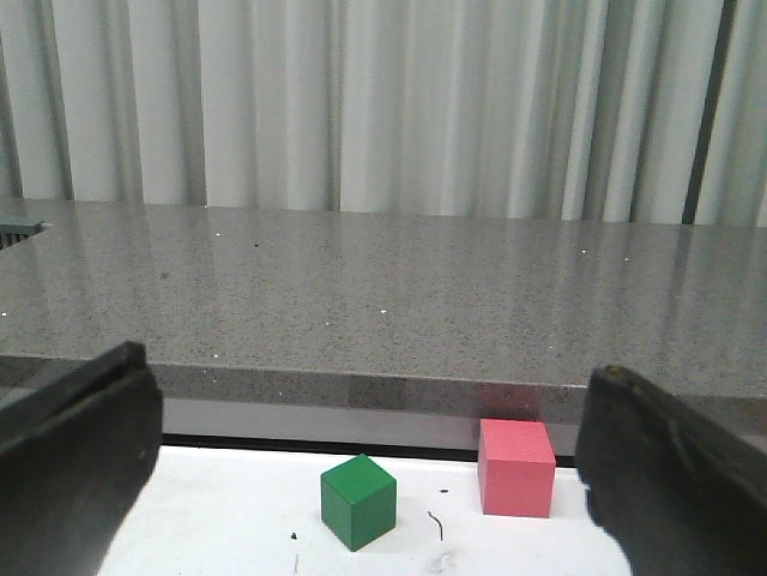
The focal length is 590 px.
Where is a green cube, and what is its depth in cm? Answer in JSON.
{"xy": [357, 489], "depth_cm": 49.3}
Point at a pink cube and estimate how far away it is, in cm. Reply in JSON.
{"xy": [518, 462], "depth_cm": 51.4}
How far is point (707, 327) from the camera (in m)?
0.702
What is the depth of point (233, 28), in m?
1.109
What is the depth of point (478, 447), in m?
0.571
